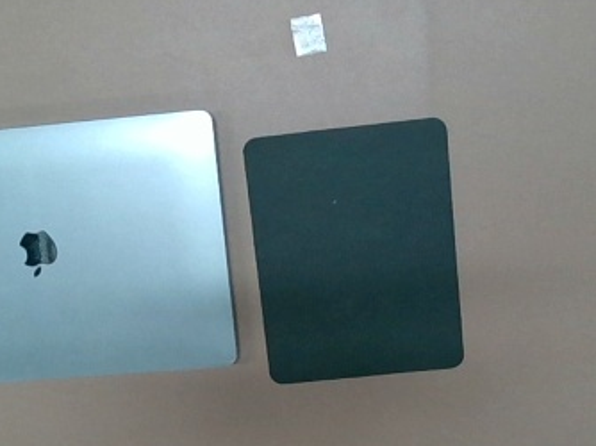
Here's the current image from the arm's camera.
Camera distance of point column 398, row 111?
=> 0.551 m.
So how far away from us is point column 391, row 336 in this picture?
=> 0.573 m.
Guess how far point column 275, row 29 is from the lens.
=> 0.545 m.
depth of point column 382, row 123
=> 0.552 m.
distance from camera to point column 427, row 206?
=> 0.560 m.
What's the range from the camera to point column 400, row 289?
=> 0.568 m.
